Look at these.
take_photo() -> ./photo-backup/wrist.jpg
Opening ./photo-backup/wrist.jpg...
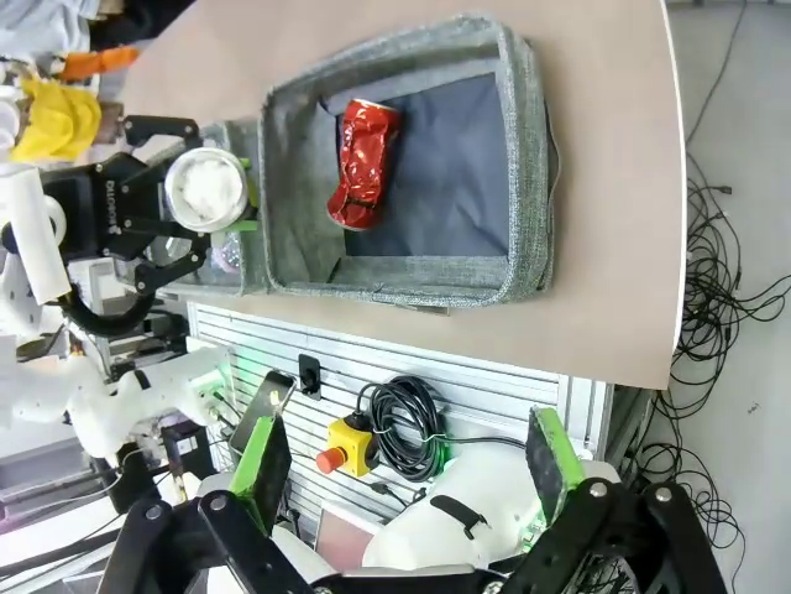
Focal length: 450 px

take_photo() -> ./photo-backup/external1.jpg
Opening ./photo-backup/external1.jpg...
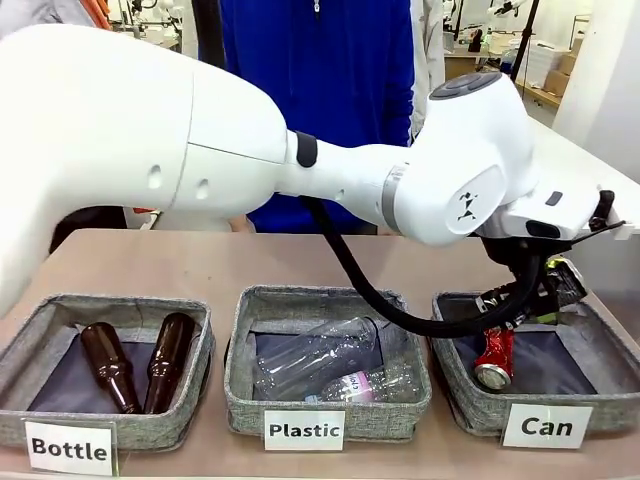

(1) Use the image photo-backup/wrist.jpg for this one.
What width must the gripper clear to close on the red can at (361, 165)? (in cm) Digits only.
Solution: 4.9
